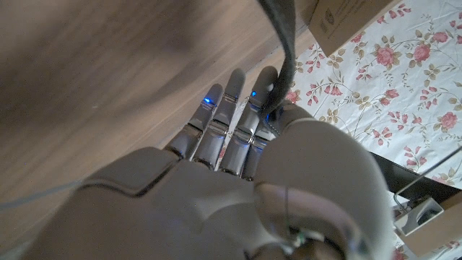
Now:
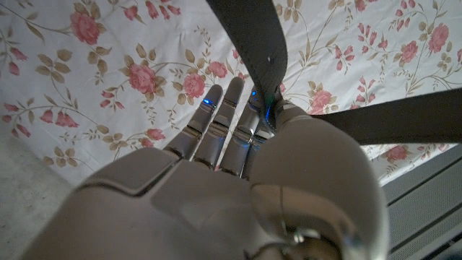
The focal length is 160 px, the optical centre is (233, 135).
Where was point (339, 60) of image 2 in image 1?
[379, 138]
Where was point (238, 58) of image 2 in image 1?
hidden
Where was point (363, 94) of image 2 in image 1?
[412, 158]
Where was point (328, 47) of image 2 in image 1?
[367, 131]
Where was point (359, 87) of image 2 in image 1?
[406, 154]
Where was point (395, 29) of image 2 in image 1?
[425, 108]
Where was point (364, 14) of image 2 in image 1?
[390, 105]
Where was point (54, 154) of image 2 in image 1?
hidden
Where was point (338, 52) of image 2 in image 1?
[376, 133]
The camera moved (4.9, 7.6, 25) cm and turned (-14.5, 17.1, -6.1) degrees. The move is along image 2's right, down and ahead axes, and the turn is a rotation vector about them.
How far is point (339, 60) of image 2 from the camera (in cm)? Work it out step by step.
Match in image 1: (379, 138)
Lens distortion: small, but non-square pixels can throw off triangulation
Depth by eye ≈ 40.8 cm
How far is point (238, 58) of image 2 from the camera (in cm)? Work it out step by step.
Match in image 1: hidden, so can't triangulate
Depth by eye ≈ 36.5 cm
